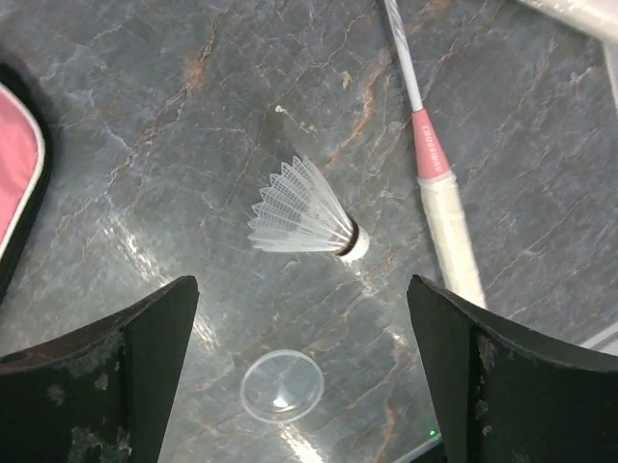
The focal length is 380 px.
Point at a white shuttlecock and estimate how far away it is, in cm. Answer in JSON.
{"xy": [301, 217], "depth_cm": 26.1}
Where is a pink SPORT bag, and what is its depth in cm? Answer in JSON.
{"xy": [24, 134], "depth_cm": 20.3}
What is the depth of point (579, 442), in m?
0.060
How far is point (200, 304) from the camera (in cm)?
27.2
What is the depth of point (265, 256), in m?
0.271
